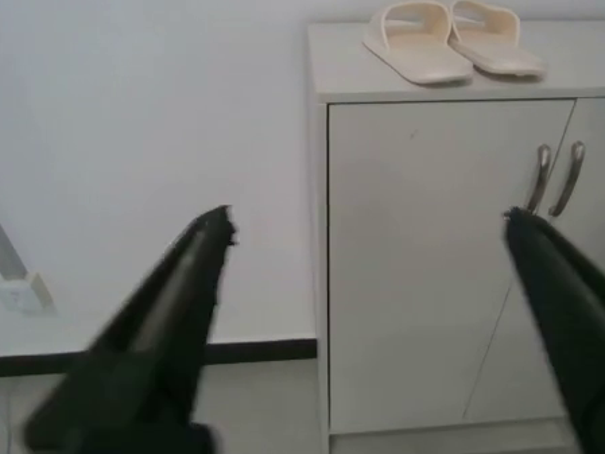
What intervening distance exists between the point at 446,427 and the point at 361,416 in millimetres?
244

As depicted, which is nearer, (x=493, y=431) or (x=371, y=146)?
(x=371, y=146)

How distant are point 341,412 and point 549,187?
439 mm

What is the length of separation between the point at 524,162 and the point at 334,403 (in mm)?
428

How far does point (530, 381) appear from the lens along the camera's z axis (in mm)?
640

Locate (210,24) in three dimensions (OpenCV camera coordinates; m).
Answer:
(-0.113, -0.251, 0.560)

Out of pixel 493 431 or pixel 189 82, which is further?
pixel 493 431

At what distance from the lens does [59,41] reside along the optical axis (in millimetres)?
565

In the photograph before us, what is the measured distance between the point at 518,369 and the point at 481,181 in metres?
0.359

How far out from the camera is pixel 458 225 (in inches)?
17.36

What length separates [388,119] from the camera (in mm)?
364

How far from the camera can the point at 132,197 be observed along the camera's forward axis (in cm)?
69.5

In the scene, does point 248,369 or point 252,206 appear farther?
point 248,369

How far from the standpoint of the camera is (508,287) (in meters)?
0.509

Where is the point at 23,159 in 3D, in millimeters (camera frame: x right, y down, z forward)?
(-395, -95, 653)

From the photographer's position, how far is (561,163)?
405 millimetres

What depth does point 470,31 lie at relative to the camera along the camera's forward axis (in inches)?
16.99

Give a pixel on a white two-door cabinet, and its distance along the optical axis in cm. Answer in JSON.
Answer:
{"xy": [446, 259], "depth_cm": 47.0}
